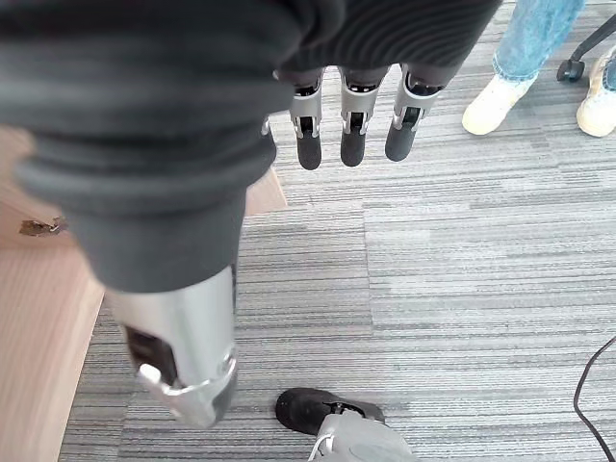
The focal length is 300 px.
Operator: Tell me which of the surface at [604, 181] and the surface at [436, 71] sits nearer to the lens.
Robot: Out of the surface at [604, 181] and the surface at [436, 71], closest to the camera is the surface at [436, 71].
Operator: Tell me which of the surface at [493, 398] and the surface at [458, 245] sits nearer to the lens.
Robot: Out of the surface at [493, 398] and the surface at [458, 245], closest to the camera is the surface at [493, 398].
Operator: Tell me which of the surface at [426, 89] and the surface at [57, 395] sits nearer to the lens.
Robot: Out of the surface at [426, 89] and the surface at [57, 395], closest to the camera is the surface at [426, 89].
